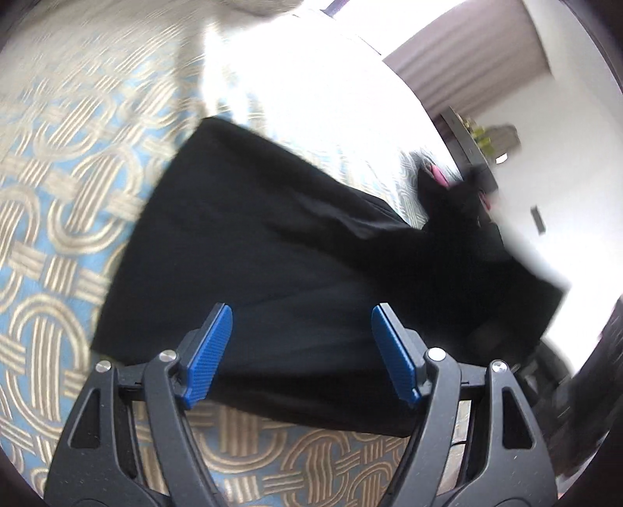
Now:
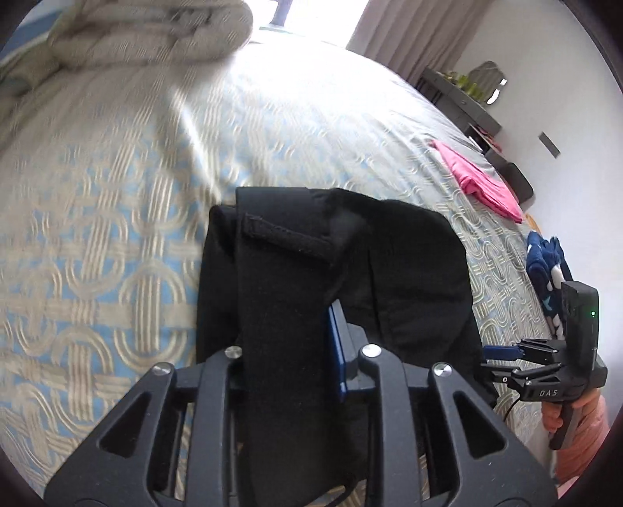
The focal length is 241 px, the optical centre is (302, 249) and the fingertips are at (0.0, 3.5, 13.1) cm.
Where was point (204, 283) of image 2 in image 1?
[166, 185]
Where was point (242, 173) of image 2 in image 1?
[241, 105]
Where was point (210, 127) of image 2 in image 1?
[229, 61]
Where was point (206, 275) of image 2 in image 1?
[170, 178]
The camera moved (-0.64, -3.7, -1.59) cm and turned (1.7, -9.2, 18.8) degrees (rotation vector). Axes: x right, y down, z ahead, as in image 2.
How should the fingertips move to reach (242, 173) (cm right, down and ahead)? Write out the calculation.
Same point in image 1: (241, 105)
Lens distortion: too large to triangulate
Depth ≈ 22.7 cm
Right of the camera ≈ -6.0 cm
Down from the camera ≈ -7.6 cm
From the fingertips = (right, down, depth) - fingertips = (-6.0, -7.6, 22.7) - (0.0, 3.5, 13.1) = (-6.0, -11.1, 9.6) cm
Between the fingers? no
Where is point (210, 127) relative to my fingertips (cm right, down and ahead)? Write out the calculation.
Same point in image 1: (229, 61)
Lens distortion: too large to triangulate
Depth ≈ 25.2 cm
Right of the camera ≈ -11.3 cm
Down from the camera ≈ -14.9 cm
From the fingertips = (right, down, depth) - fingertips = (-11.3, -14.9, 25.2) - (0.0, 3.5, 13.1) = (-11.3, -18.4, 12.1) cm
Between the fingers? no
